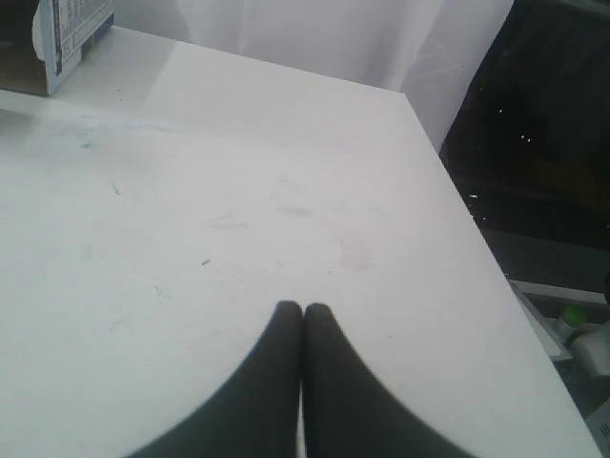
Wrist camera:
Pixel [82, 39] is how far from the camera? No need to be exact.
Roughly 0.54 metres.
how about the box at pixel [71, 38], is it farther than 0.3 metres from the camera
Yes or no?
Yes
Tell me which of pixel [571, 114] and pixel [303, 42] sits nearer to the lens.
Pixel [303, 42] is closer.
I want to know how far pixel [126, 90] is from the camera. No need to be exact.
Roughly 0.53 metres from the viewpoint.
